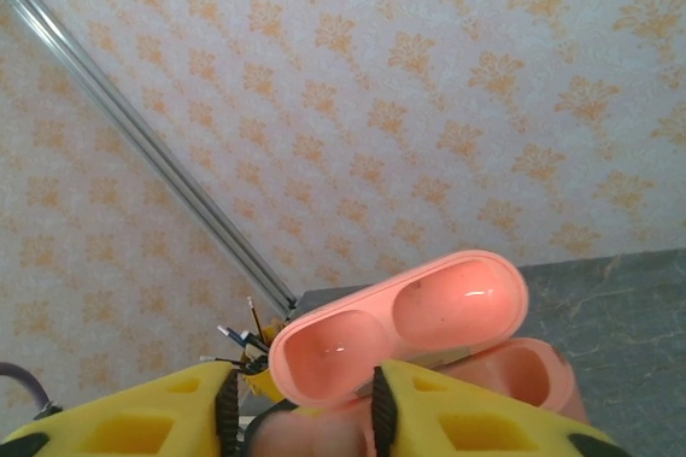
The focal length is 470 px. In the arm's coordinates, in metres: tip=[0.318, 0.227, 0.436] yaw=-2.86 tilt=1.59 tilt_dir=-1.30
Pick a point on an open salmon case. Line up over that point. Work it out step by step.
Open salmon case: pixel (421, 324)
Where the gripper would land: (362, 443)
Offset right in the picture ≈ 0.021 m
Offset up in the picture ≈ 0.017 m
Picture right, in the arm's axes = (cos(yaw), sin(yaw)) = (cos(-2.86), sin(-2.86)) = (-0.961, -0.278)
Picture up, in the arm's axes = (-sin(yaw), cos(yaw)) = (0.278, -0.961)
Move = offset right · picture right + offset up · picture up = 0.021 · (-0.961, -0.278) + 0.017 · (0.278, -0.961) = (-0.015, -0.022) m
Target = tip + move = (0.318, 0.227) + (-0.015, -0.022) = (0.303, 0.205) m
Distance to move = √((-0.015)² + (-0.022)²) = 0.027 m
Lined up before the move (within 0.02 m)? 0.027 ≥ 0.02, so no
